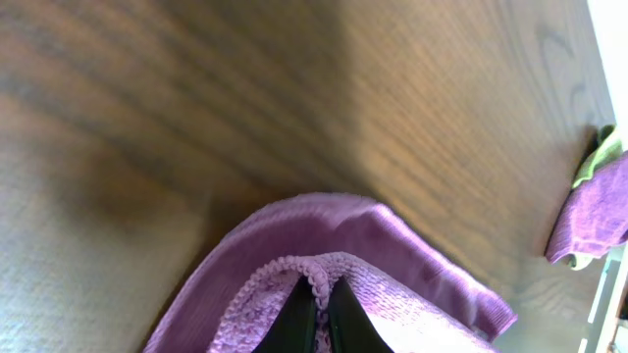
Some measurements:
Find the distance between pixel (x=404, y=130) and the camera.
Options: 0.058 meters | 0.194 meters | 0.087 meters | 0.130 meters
0.194 meters
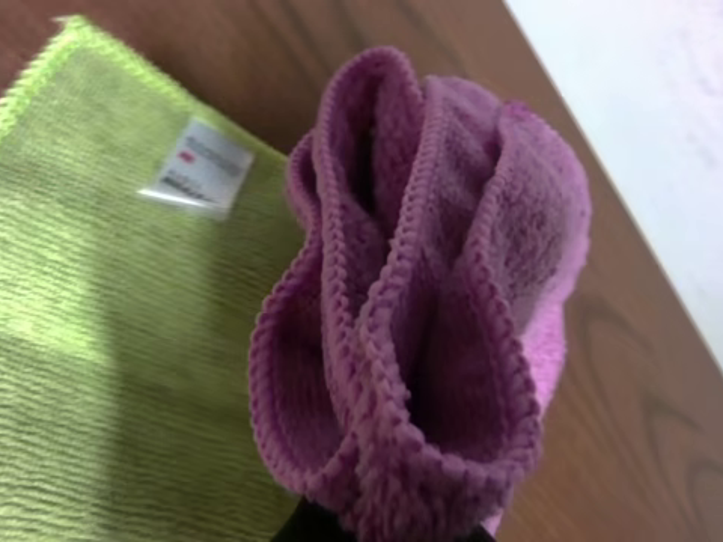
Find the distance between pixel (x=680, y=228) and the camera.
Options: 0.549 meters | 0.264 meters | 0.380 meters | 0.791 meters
0.380 meters
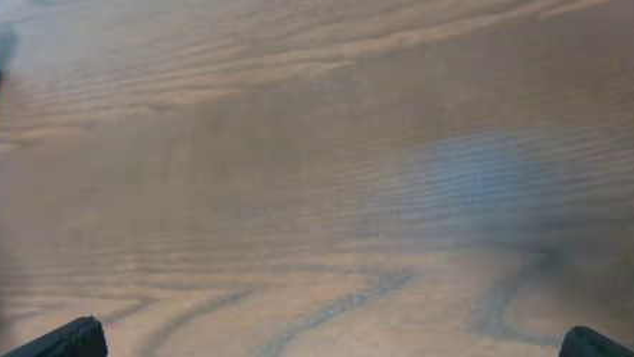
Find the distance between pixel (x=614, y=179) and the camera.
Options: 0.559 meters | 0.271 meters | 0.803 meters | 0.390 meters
0.271 meters
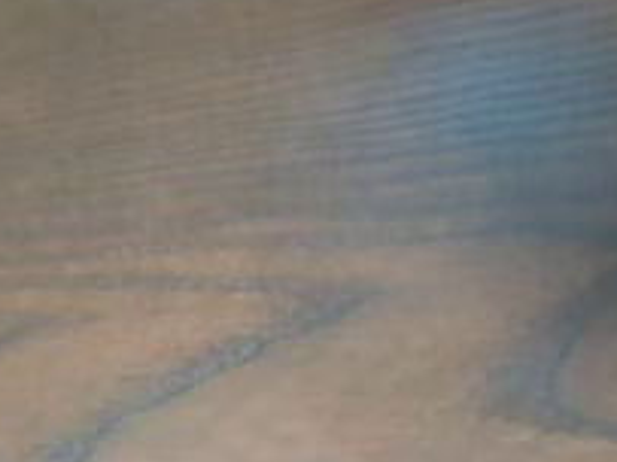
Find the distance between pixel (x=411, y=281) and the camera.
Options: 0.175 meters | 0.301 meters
0.301 meters
